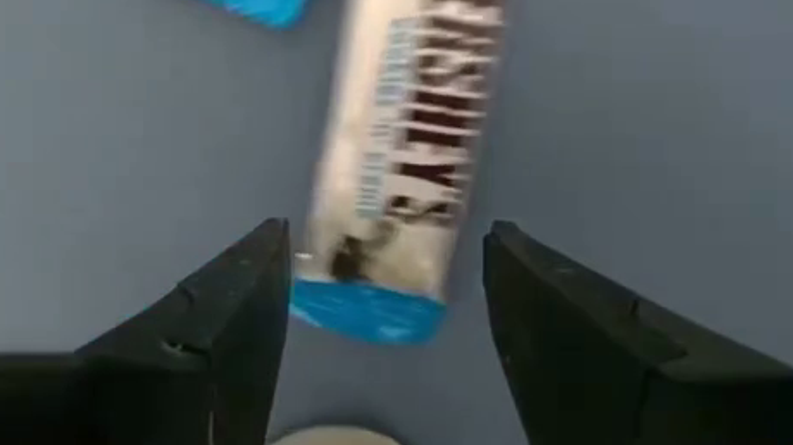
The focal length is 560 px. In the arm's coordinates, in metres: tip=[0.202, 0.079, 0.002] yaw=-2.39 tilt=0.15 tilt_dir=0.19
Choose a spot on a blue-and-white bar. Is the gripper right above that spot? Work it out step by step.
Blue-and-white bar: at (421, 142)
Where the gripper would land: (393, 239)
Gap right in the picture ≈ 0.005 m
Gap up in the picture ≈ 0.020 m
Picture right, in the arm's axes = (cos(yaw), sin(yaw)) = (cos(-2.39), sin(-2.39)) = (-0.731, -0.683)
Picture up, in the arm's axes = (-sin(yaw), cos(yaw)) = (0.683, -0.731)
Move = gap right · picture right + gap up · picture up = 0.005 · (-0.731, -0.683) + 0.020 · (0.683, -0.731) = (0.010, -0.018) m
Target = tip + move = (0.202, 0.079) + (0.010, -0.018) = (0.212, 0.061) m
Distance to move = √(0.010² + (-0.018)²) = 0.021 m
Lined up (within 0.02 m)? 0.021 ≥ 0.02, so no
